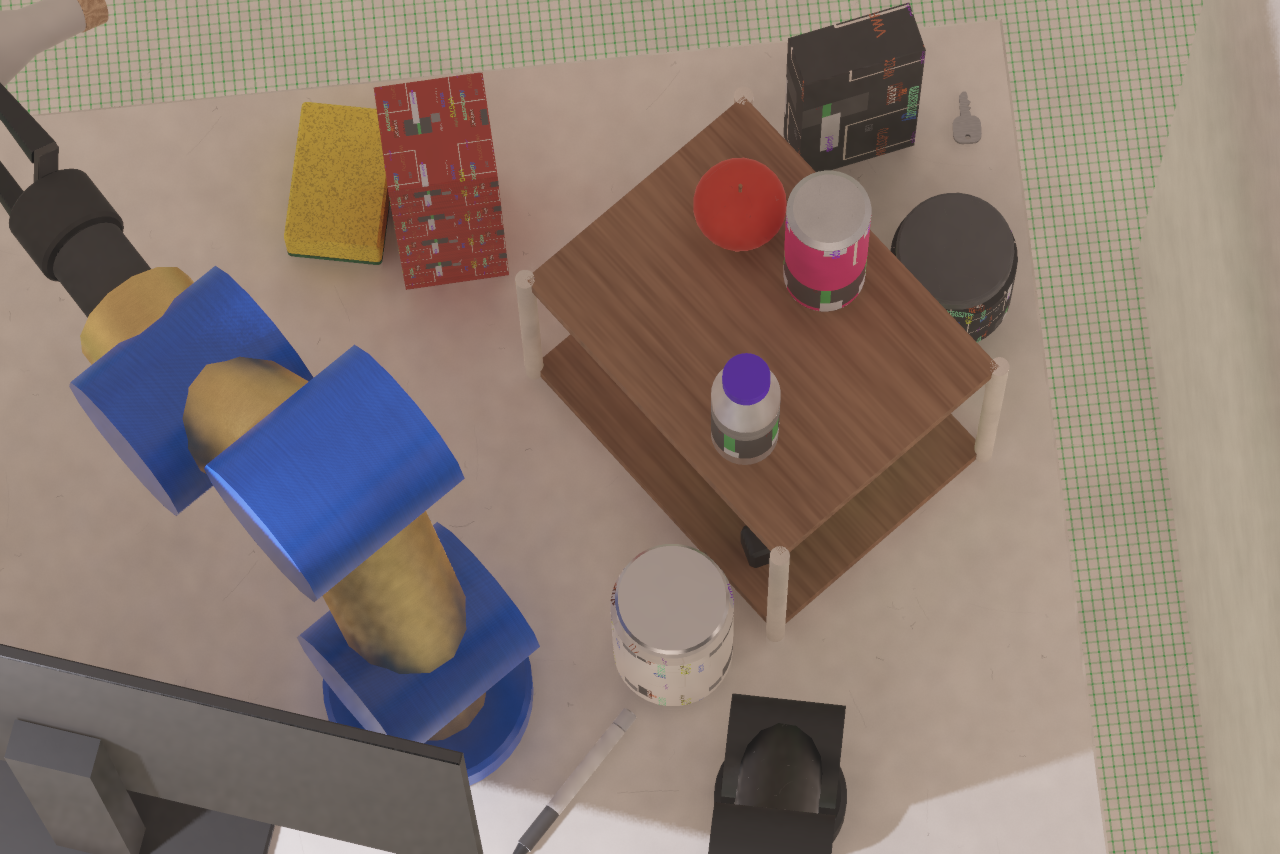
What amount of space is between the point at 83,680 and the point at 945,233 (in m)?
0.739

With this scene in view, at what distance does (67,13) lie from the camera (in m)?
3.362

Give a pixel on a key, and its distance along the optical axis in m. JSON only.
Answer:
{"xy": [966, 123], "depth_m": 3.583}

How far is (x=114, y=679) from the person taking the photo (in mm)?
3020

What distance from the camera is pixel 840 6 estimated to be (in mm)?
4252

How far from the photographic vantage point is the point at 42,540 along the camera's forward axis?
3.510m

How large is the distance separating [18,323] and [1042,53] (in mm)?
1049

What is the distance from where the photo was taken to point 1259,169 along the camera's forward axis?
11.324 feet

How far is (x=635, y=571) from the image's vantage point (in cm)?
335.3

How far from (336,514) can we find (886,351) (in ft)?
1.447

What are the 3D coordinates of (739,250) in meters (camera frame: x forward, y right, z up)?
(3.321, 0.064, 0.114)

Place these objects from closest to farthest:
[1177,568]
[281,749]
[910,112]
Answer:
[281,749] < [910,112] < [1177,568]

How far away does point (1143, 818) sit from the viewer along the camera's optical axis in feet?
13.319

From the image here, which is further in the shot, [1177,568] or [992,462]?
[1177,568]

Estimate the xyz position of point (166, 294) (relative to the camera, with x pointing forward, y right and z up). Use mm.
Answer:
(3197, -293, 82)

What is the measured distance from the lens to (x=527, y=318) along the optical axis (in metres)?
3.404

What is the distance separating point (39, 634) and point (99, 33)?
892mm

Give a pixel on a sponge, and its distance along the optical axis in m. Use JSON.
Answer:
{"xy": [338, 186], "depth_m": 3.540}

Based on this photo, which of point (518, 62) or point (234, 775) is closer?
point (234, 775)
